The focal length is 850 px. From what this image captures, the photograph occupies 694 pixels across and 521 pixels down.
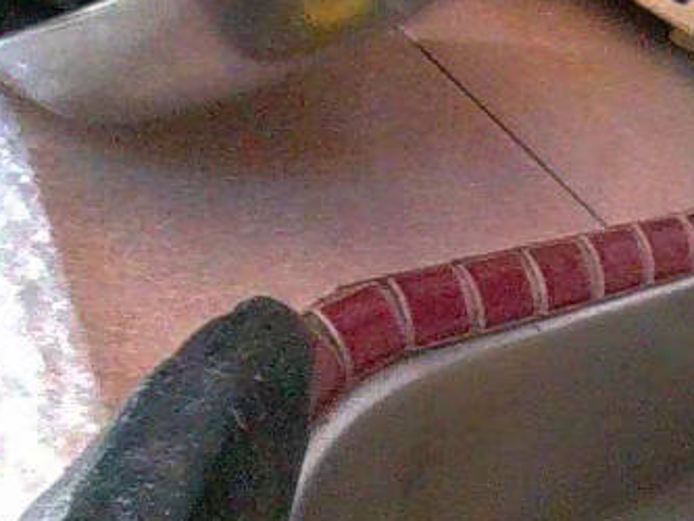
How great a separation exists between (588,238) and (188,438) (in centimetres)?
17.5

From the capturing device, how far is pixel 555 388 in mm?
231

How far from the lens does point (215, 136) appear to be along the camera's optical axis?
239 mm

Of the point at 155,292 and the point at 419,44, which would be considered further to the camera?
the point at 419,44

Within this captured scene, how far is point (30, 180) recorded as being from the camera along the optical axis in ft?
0.613

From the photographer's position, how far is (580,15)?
0.343 meters

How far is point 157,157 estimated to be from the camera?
228mm

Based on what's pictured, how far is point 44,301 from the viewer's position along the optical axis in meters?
0.156

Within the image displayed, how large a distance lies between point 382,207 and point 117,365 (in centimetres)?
8.5

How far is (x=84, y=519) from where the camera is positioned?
0.063 meters

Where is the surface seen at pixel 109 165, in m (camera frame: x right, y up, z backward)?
(-0.059, 0.024, -0.222)

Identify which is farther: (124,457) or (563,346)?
(563,346)

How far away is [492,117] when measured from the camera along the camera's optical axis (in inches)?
10.53

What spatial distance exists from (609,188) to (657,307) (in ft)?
0.128

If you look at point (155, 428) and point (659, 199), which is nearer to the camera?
point (155, 428)

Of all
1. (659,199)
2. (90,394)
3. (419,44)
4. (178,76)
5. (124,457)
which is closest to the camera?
(124,457)

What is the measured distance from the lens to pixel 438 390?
0.205 metres

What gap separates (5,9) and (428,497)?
17.4 centimetres

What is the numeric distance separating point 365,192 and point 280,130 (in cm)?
3.6

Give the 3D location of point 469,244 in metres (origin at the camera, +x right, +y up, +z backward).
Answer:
(0.032, 0.004, -0.217)

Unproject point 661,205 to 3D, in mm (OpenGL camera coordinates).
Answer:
(95, 17, -242)

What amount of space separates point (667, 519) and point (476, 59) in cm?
19.3

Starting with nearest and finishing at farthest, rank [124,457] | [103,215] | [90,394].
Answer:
1. [124,457]
2. [90,394]
3. [103,215]
